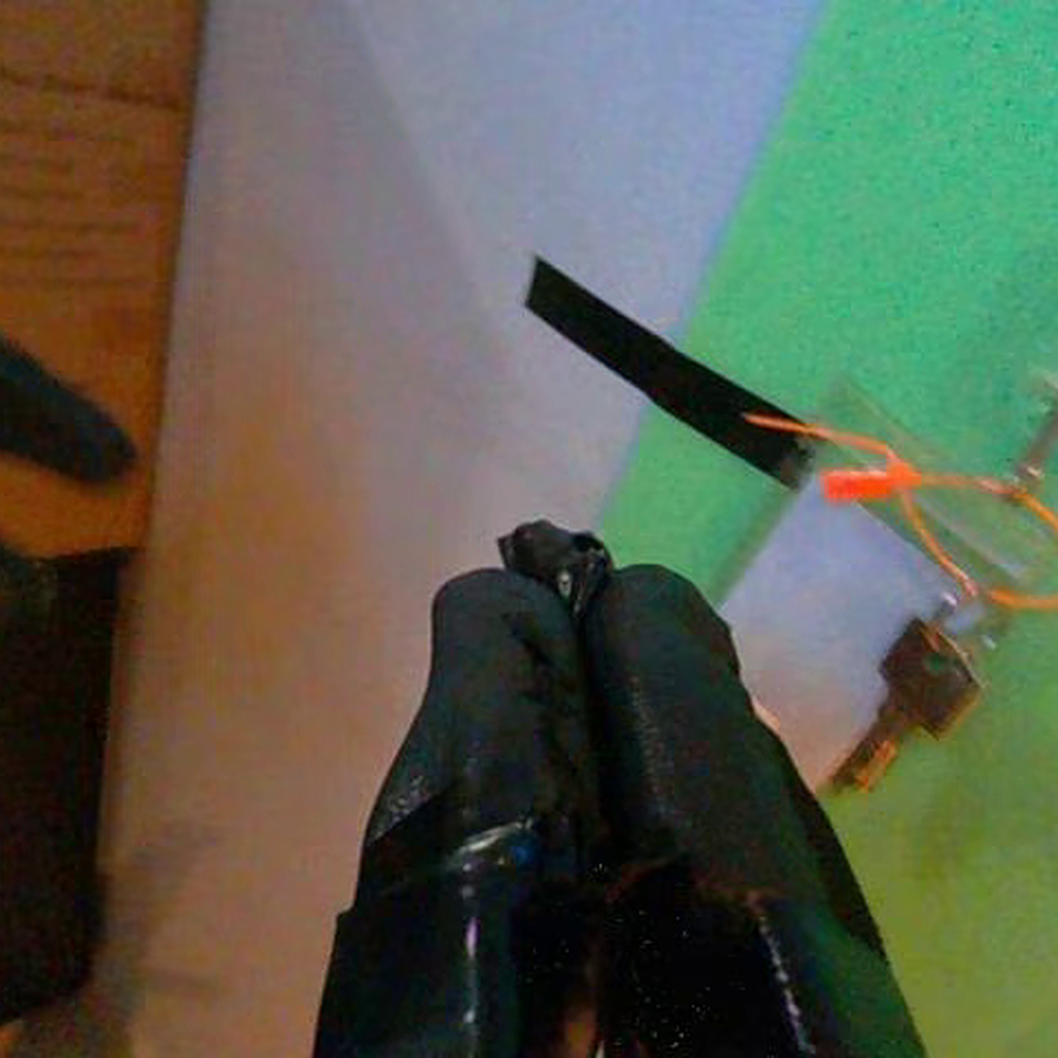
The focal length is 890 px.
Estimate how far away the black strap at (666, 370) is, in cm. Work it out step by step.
True size ~ 1.7 cm
Endpoints: (650, 397), (678, 352)
Size in pixels = sqrt((678 - 650)**2 + (397 - 352)**2) = 53 px
Depth = focal length * true size / size in pixels = 890 * 1.7 / 53 = 28.5 cm
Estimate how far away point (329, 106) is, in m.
0.39
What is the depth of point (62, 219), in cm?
44.3
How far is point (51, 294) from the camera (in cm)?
45.9
